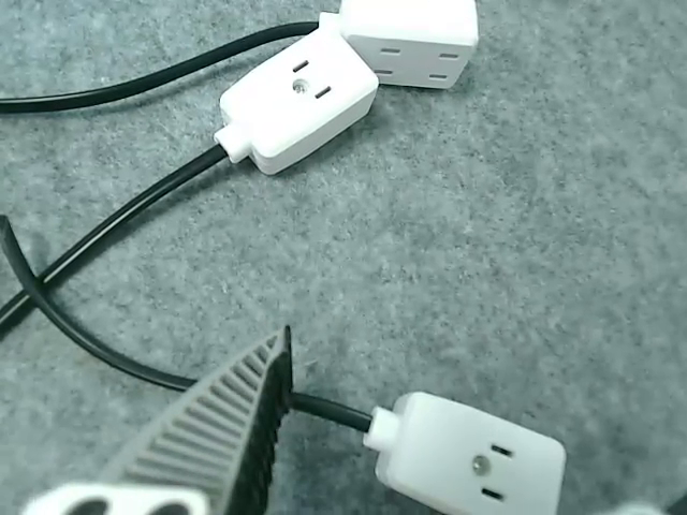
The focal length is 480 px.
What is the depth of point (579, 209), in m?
0.195
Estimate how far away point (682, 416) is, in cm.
17.7
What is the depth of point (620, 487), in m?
0.164
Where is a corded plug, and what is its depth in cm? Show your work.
Position in the image: (452, 456)
Edges: (371, 429), (559, 496)
Size in the image = √((559 - 371)² + (496 - 429)²) = 200 px
Physical size ≈ 5.6 cm
Distance from the camera = focal length · physical size / size in the image = 480 · 5.6 / 200 = 13.4 cm
